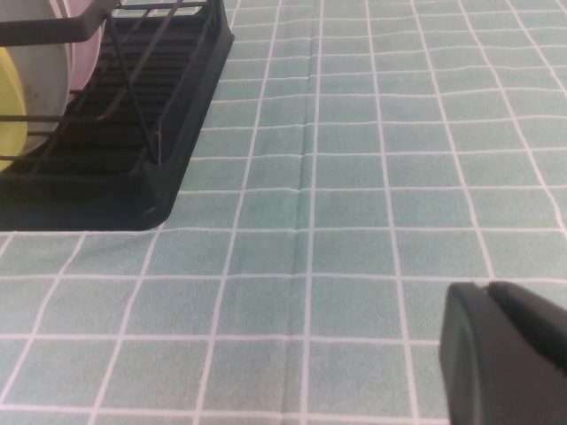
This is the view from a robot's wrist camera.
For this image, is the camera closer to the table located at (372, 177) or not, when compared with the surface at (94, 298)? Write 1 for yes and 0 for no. 0
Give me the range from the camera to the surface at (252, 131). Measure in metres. Approx. 0.417 m
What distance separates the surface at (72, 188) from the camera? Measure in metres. Approx. 0.325 m
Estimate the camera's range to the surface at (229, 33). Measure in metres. Approx. 0.539 m
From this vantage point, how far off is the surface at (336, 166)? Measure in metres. Approx. 0.373 m
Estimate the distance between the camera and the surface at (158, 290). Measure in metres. Approx. 0.298 m
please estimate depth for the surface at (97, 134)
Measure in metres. Approx. 0.381 m
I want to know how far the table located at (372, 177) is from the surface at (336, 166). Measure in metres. Approx. 0.027 m
